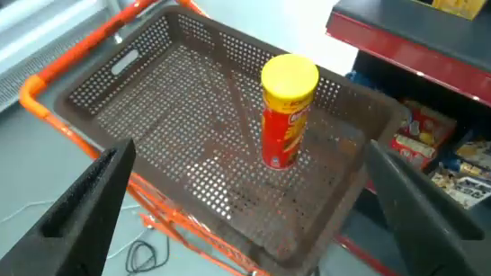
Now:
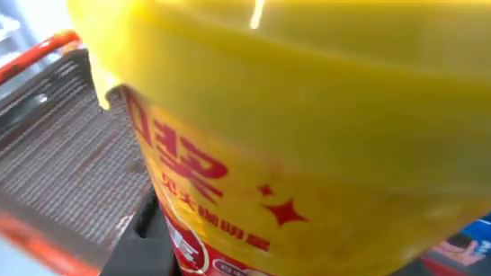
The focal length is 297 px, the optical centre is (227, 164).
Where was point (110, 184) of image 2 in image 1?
[191, 139]
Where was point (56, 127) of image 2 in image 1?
[147, 81]
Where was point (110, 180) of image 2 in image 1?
[191, 135]
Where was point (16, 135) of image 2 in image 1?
[114, 86]
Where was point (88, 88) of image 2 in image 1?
[174, 44]
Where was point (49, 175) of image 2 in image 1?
[141, 125]
